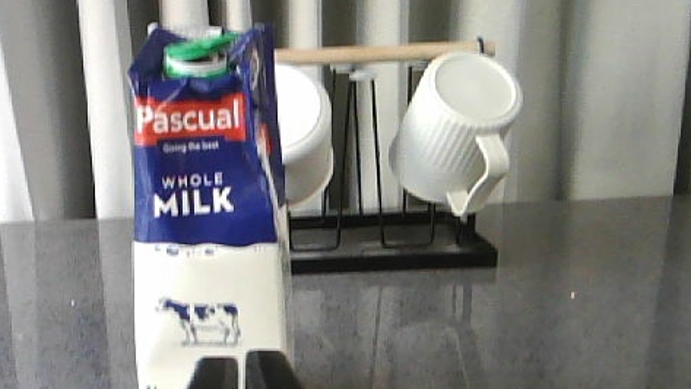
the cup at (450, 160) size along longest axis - 118 millimetres.
